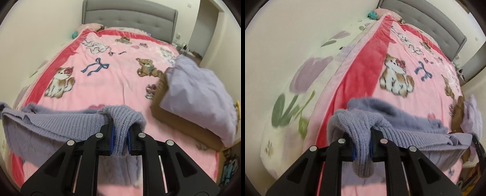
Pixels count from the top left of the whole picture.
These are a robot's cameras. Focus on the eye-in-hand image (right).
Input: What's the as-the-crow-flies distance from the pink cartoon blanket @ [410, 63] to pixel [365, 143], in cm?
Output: 55.3 centimeters
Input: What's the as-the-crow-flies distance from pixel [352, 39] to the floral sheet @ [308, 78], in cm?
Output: 39.2 centimeters
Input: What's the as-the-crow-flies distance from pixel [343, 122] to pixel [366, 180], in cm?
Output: 24.5 centimeters
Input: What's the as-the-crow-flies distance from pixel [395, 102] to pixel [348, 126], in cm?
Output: 29.6 centimeters
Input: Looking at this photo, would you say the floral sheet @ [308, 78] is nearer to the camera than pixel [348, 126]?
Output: no
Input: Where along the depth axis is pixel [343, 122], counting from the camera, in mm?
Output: 95 millimeters
